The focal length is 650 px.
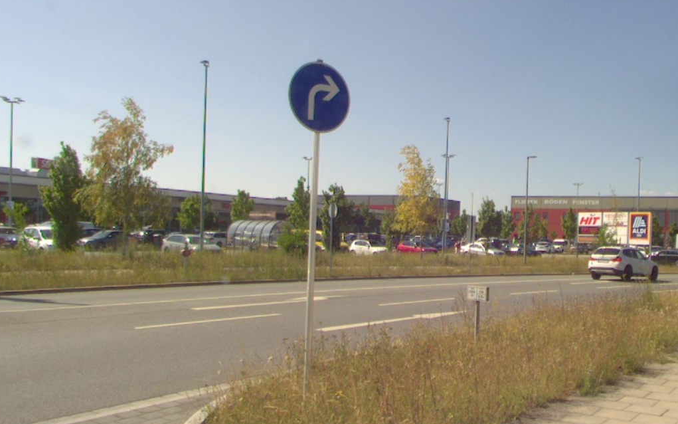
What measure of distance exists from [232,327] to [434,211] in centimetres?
2920

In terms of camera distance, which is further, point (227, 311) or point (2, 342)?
point (227, 311)

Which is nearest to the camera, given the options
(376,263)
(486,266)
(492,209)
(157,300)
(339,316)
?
(339,316)

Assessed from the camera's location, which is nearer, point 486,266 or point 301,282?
point 301,282

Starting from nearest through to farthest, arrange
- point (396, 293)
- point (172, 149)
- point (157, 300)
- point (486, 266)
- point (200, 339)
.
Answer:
1. point (200, 339)
2. point (157, 300)
3. point (396, 293)
4. point (172, 149)
5. point (486, 266)

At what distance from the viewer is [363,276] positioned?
1000 inches

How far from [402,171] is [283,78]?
111ft

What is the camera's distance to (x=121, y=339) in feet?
32.1

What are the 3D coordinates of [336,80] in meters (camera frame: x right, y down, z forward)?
(-0.01, -1.12, 5.91)

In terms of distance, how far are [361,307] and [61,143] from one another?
21934mm

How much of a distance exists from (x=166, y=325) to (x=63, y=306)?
348 cm

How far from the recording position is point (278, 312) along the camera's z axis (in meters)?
13.4

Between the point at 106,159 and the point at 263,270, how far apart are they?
815cm

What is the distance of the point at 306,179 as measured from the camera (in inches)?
2331

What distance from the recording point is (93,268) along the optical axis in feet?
68.1

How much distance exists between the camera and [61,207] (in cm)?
3107

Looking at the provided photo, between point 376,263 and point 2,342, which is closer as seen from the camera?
point 2,342

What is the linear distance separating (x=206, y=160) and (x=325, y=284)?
57.0ft

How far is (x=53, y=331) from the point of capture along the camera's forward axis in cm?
1037

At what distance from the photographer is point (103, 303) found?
1431cm

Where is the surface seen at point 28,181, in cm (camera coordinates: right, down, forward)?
(-3122, -286, 7134)

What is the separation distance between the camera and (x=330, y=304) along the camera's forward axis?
15.1 metres

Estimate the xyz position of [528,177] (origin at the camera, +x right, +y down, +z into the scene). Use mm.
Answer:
(12785, -2256, 42917)
